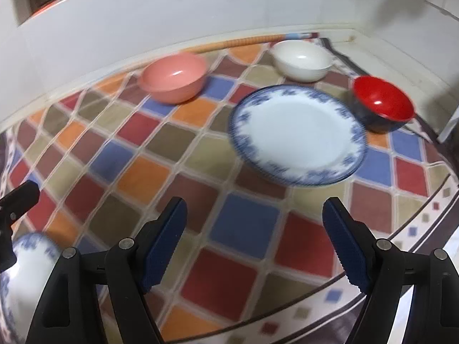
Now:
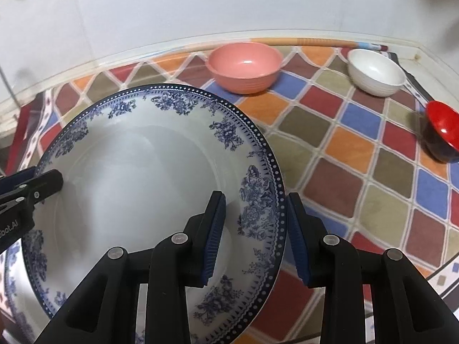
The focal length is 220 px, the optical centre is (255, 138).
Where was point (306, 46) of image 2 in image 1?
[235, 47]
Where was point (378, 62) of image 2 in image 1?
[304, 50]
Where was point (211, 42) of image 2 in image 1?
[146, 59]
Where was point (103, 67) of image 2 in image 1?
[53, 99]
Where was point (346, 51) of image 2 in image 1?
[273, 45]
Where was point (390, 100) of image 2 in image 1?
[321, 84]
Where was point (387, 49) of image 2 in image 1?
[318, 36]
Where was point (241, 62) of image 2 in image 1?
[171, 74]
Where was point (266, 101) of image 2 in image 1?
[197, 106]
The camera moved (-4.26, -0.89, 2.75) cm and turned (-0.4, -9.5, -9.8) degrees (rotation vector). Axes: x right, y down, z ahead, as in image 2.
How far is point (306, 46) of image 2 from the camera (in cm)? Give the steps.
Match in image 1: (235, 47)
Lens distortion: too large to triangulate
Estimated depth ≈ 43.0 cm
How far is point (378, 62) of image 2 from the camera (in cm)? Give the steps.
Match in image 1: (304, 50)
Lens distortion: too large to triangulate
Estimated depth ≈ 38.8 cm
